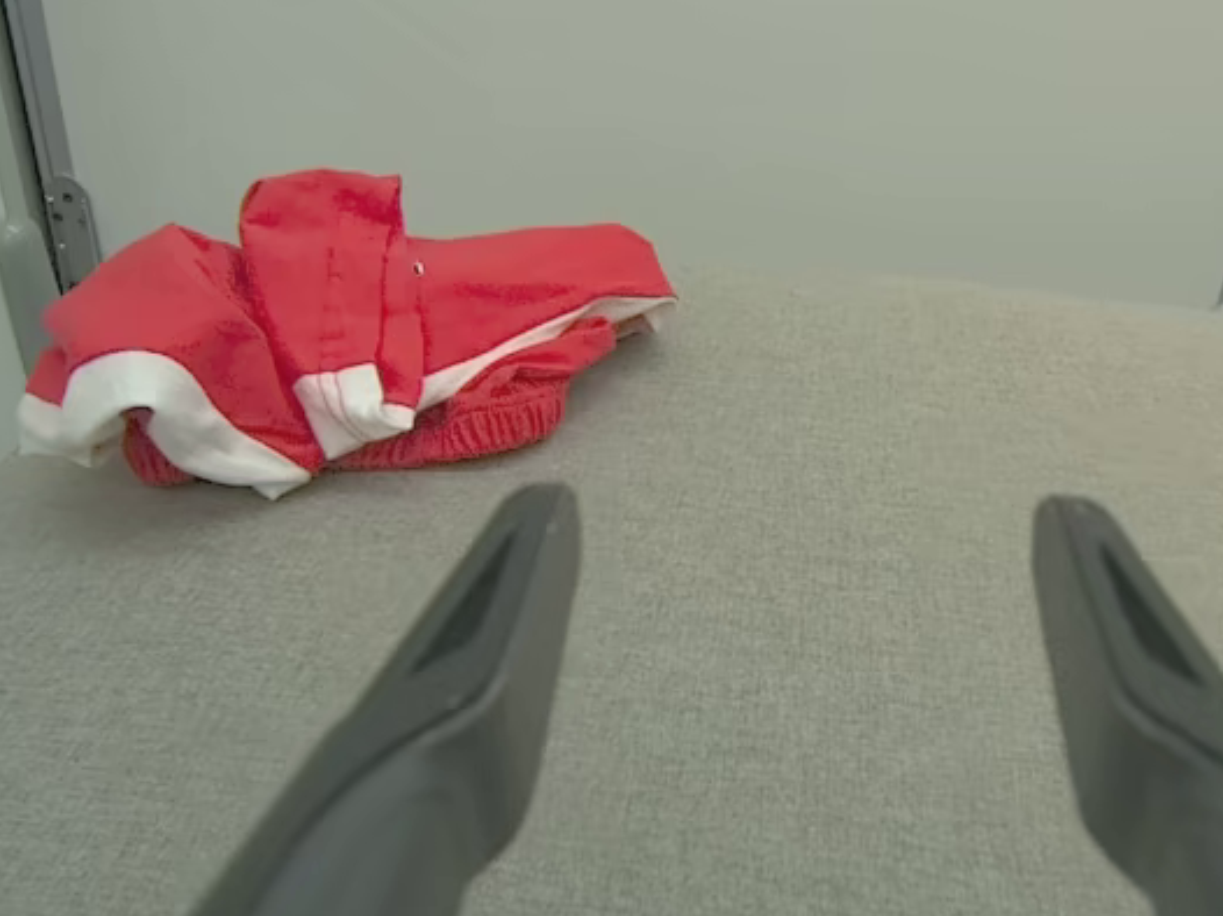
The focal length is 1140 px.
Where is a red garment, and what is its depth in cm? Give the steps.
Position in the image: (319, 345)
Edges: (28, 384), (656, 262)
Apparent size = √((656 − 28)² + (384 − 262)²) = 640 px
Real size ≈ 20.9 cm
Distance = focal length × real size ÷ apparent size = 1140 × 20.9 ÷ 640 = 37.2 cm
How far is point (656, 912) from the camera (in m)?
0.247
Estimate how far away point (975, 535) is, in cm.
36.1
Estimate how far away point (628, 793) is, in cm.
26.9
